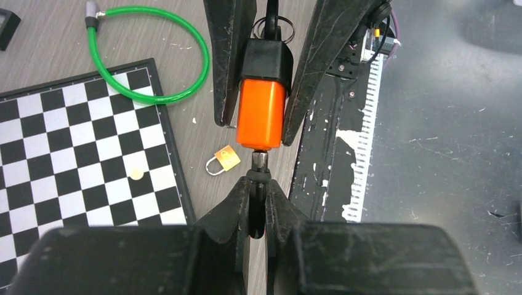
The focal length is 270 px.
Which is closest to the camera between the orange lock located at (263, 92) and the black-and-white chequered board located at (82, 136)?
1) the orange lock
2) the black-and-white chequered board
1) the orange lock
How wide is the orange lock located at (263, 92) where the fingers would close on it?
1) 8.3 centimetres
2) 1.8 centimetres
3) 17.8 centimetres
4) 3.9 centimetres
2) 1.8 centimetres
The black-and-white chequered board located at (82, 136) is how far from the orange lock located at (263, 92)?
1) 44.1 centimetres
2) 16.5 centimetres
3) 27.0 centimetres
1) 44.1 centimetres
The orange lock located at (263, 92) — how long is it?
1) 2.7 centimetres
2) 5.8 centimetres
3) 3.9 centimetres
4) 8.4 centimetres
1) 2.7 centimetres
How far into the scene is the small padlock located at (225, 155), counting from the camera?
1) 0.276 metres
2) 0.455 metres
2) 0.455 metres
